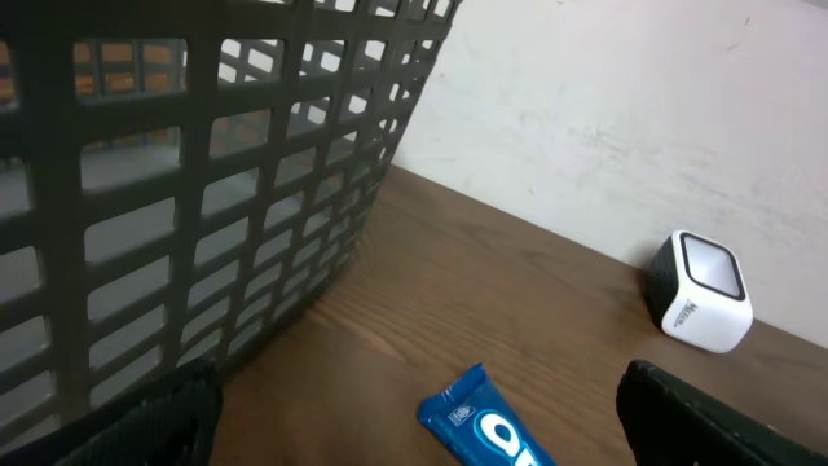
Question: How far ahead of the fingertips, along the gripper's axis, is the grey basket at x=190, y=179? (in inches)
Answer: Around 2 inches forward.

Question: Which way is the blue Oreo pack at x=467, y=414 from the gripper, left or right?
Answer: I'd say right.

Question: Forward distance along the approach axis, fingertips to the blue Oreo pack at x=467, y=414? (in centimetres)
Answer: Still 12 centimetres.

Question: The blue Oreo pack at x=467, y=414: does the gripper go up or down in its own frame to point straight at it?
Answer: Go down.

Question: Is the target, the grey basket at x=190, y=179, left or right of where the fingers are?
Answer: Left, I think.

